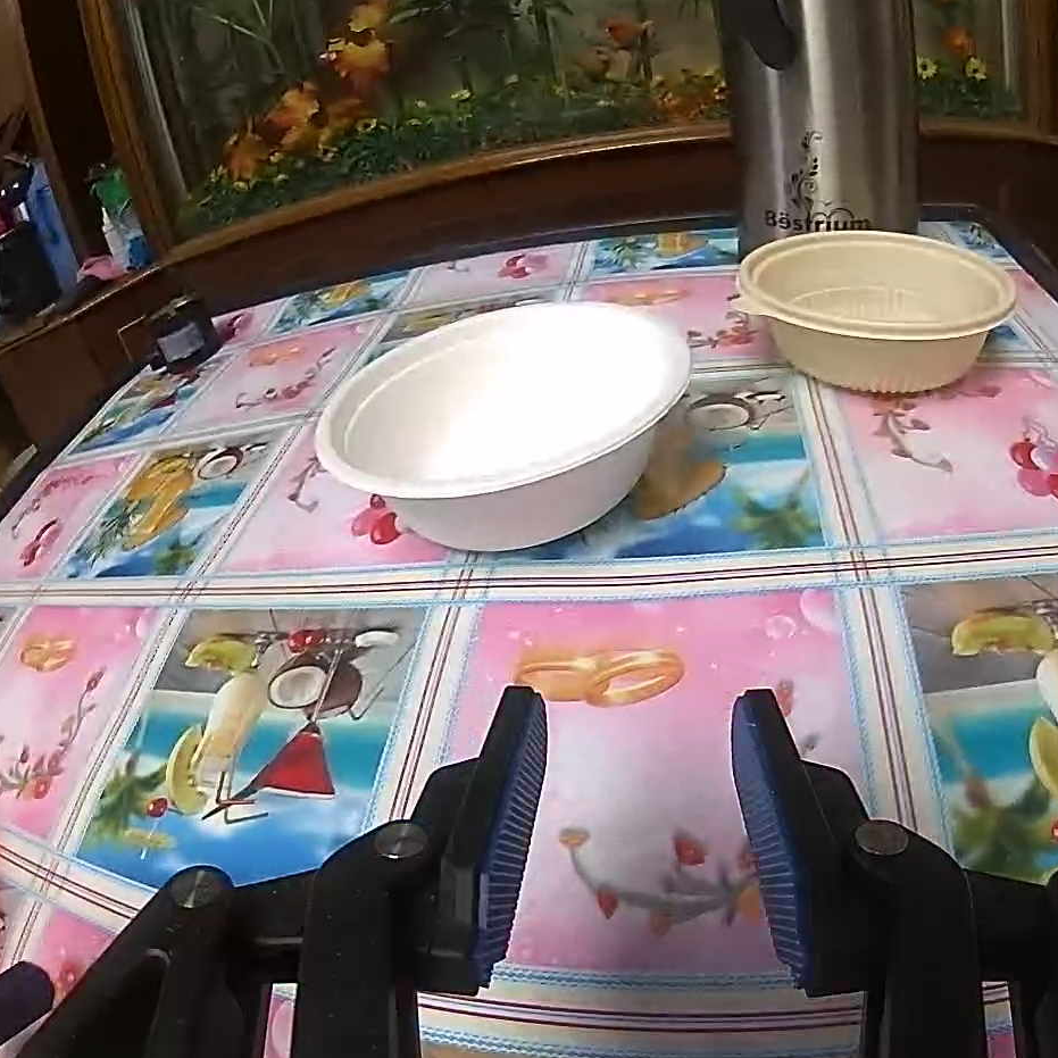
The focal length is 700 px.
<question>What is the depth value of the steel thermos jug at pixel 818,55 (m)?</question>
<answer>0.326 meters.</answer>
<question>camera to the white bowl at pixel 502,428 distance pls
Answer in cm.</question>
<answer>31.9 centimeters.</answer>
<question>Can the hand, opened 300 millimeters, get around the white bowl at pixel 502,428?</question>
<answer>Yes.</answer>
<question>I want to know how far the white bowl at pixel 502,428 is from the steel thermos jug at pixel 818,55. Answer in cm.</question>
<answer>28.1 centimeters.</answer>
